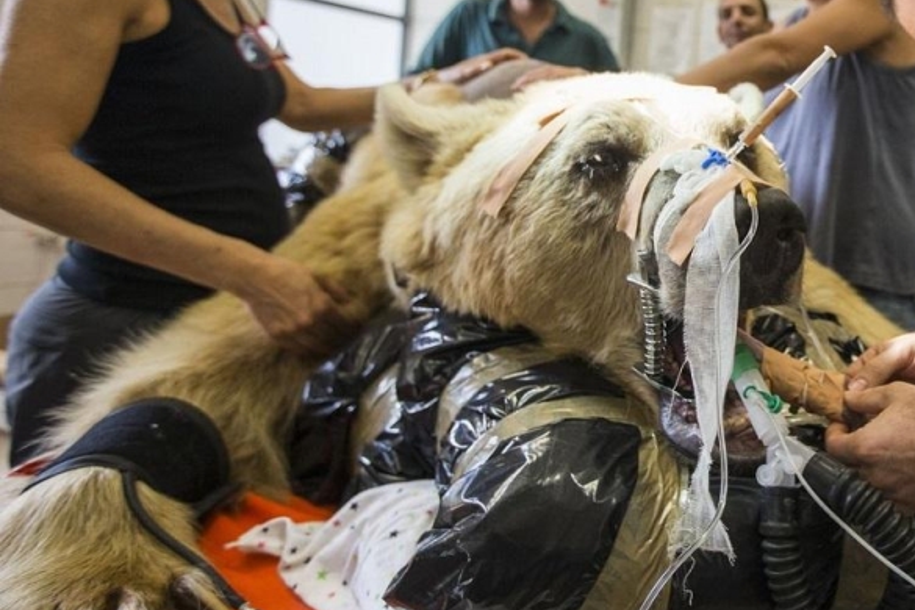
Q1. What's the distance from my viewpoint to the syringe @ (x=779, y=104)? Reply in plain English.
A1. 1113 millimetres, roughly.

